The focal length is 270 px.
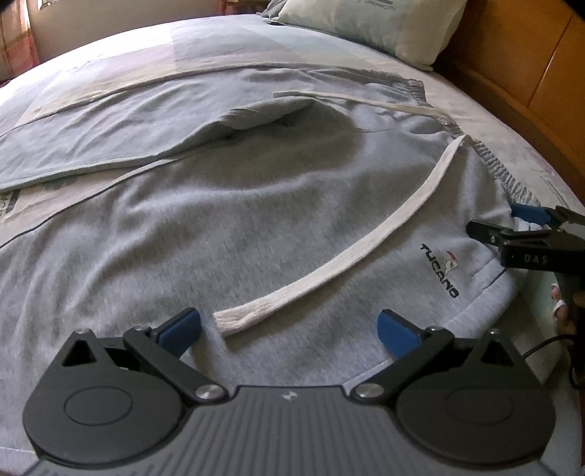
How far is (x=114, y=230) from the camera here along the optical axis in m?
0.17

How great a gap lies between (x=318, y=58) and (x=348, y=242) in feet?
1.53

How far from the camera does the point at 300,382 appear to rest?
0.13m

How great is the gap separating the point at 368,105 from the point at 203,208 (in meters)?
0.26

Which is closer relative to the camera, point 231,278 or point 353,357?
point 353,357

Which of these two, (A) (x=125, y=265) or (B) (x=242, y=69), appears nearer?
(A) (x=125, y=265)

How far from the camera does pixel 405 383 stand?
0.207 feet

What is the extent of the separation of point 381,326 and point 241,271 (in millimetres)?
88

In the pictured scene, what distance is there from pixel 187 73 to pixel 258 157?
10.10 inches

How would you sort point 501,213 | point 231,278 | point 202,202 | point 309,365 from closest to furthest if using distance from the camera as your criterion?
1. point 309,365
2. point 231,278
3. point 202,202
4. point 501,213

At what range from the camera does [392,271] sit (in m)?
0.17

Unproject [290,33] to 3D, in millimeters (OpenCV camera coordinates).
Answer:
(2, -624, 620)

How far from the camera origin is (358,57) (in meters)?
0.52

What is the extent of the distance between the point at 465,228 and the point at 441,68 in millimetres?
710

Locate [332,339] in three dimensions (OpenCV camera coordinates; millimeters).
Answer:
(24, 51, 144)

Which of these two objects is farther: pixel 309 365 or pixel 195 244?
pixel 195 244

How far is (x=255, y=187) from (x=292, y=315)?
10.3 centimetres

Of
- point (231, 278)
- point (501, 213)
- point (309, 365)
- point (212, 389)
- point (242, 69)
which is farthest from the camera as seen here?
point (242, 69)

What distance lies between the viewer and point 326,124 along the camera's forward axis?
0.25m

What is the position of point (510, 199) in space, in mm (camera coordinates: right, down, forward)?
(263, -57, 242)

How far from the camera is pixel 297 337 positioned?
143mm

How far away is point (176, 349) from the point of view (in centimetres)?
10.6

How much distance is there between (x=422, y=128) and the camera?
0.30 meters
